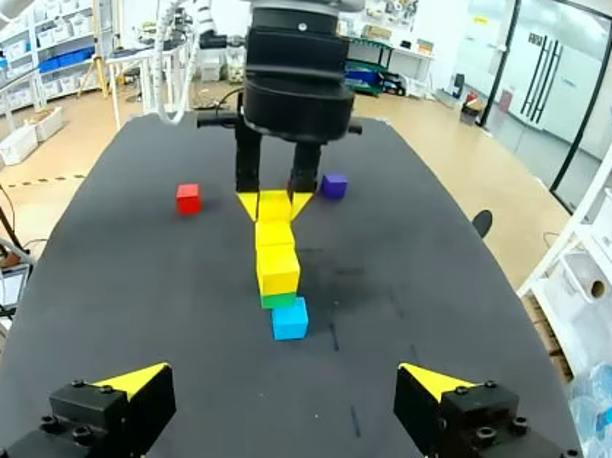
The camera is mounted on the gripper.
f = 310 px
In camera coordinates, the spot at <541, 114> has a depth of 282.3 cm.
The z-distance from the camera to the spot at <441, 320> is 32.9 cm.
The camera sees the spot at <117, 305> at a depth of 28.2 cm.
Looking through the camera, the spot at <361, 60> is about 377.6 cm away.
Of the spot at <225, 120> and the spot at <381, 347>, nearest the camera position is the spot at <225, 120>.
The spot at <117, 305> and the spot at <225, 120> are 22.5 cm apart.
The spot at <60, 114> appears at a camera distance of 235.8 cm.
